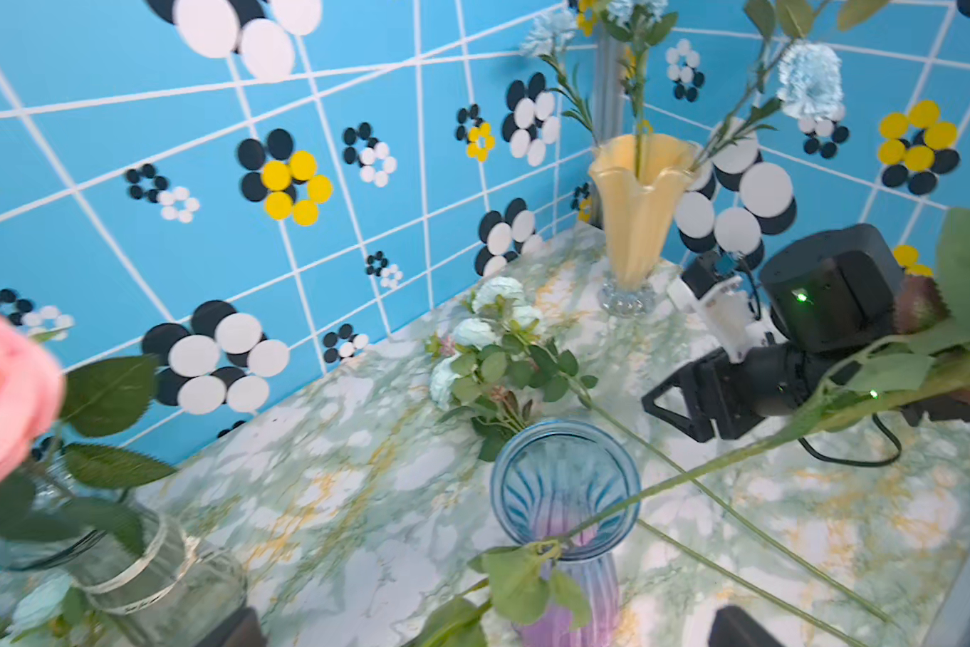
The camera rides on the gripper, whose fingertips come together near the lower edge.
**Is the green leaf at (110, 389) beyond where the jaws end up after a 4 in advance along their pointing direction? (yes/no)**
yes

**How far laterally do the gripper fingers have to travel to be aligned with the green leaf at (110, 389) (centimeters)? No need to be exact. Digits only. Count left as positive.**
17

